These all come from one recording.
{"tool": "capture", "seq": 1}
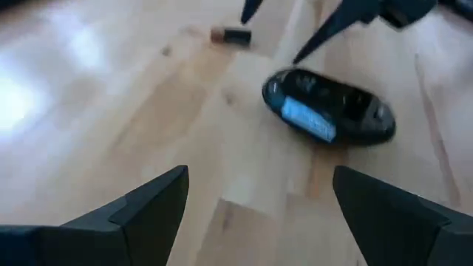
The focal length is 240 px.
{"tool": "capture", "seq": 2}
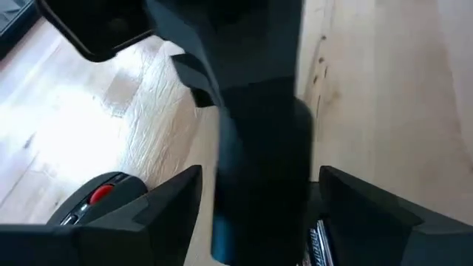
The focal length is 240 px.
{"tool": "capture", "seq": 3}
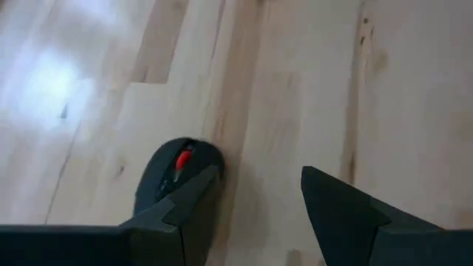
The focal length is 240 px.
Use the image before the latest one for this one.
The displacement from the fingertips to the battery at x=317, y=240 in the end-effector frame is 3.1 cm to the right, 3.8 cm down and 0.0 cm forward.
